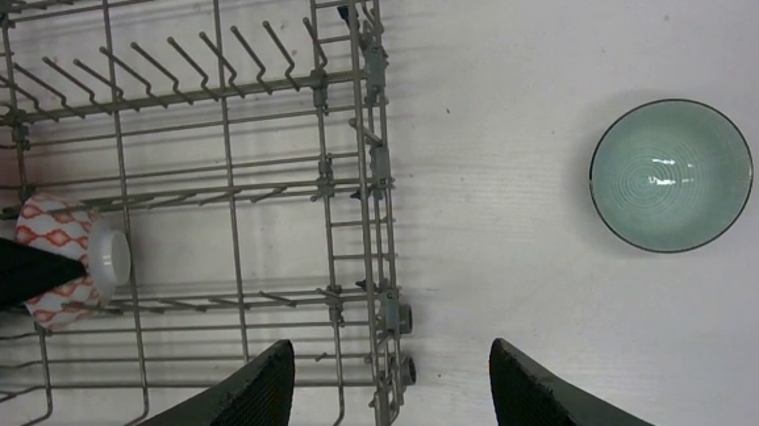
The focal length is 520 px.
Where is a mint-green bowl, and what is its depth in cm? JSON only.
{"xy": [671, 165], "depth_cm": 41.4}
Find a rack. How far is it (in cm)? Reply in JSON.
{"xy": [269, 105], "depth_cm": 47.3}
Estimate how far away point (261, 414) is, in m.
0.108
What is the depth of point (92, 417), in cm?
53.5
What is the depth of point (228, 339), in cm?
50.1
